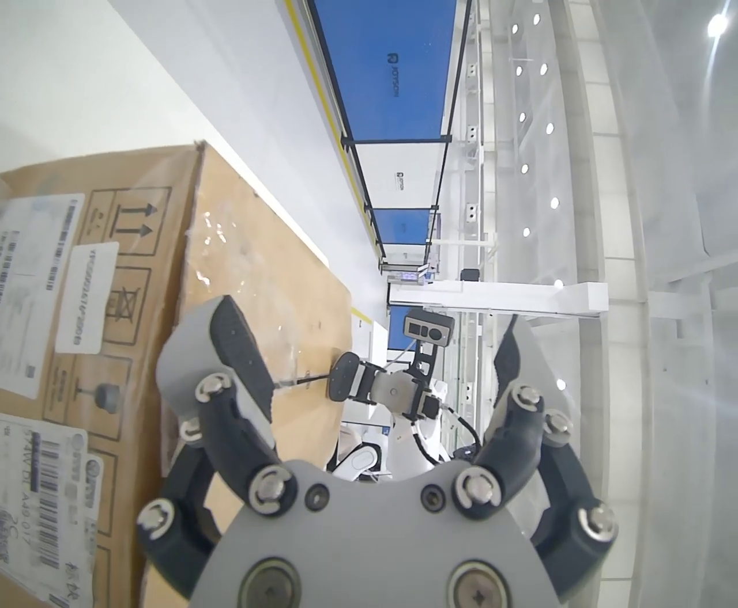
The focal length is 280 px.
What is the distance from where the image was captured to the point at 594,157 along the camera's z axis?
438.0 centimetres

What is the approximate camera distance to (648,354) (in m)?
3.913

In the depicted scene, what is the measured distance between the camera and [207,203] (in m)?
0.126

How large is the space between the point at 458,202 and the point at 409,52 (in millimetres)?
4613

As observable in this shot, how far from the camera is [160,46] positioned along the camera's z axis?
88.6cm

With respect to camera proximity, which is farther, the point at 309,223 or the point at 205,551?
the point at 309,223

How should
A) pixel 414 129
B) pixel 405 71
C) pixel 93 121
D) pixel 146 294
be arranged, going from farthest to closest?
pixel 414 129, pixel 405 71, pixel 93 121, pixel 146 294

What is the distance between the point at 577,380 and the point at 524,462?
584.3 cm

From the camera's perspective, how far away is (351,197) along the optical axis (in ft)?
11.642

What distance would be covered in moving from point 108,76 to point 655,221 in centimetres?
588.1

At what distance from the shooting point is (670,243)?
144.01 inches

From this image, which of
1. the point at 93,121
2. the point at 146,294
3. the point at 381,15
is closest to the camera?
the point at 146,294

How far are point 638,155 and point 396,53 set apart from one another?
463.5 centimetres

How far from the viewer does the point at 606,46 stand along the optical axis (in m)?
4.353

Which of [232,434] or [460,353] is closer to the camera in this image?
[232,434]

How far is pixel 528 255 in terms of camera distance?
6017mm

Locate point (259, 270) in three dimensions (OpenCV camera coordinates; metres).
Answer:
(-0.074, -0.022, 0.173)

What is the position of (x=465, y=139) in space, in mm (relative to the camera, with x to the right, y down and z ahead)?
(1941, -3583, 5876)

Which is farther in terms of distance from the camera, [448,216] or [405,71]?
[448,216]

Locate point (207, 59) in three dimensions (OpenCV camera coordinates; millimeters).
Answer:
(-728, -1060, 1107)

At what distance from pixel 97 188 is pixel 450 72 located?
276.9 centimetres

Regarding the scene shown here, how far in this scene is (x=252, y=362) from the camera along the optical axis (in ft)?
0.317
